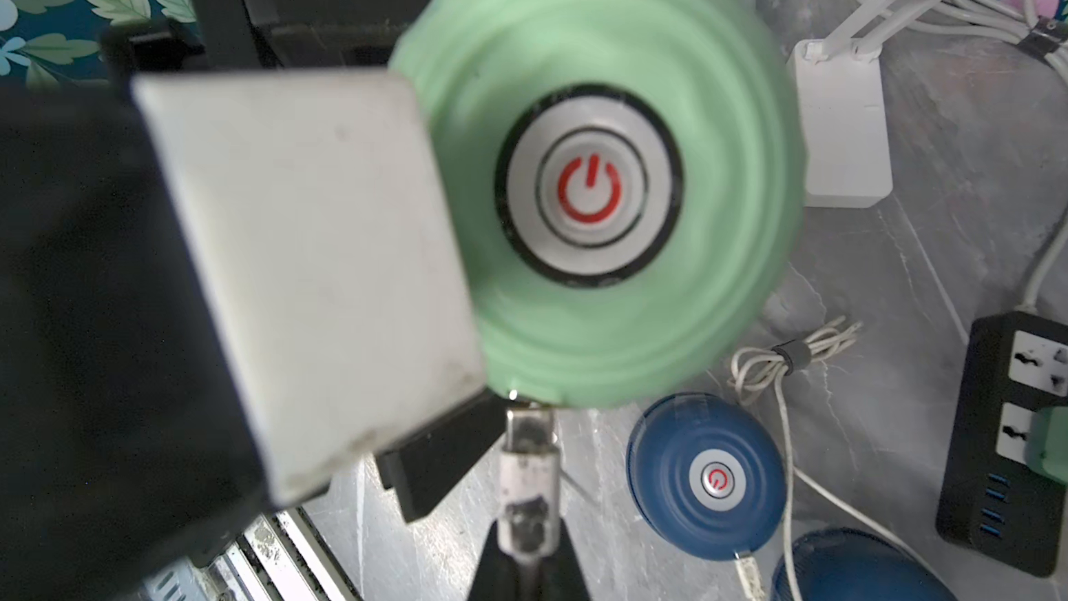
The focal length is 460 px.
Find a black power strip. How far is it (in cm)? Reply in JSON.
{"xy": [1000, 504], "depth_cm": 29.8}
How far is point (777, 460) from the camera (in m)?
0.258
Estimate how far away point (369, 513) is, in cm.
38.8
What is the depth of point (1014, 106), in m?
0.392
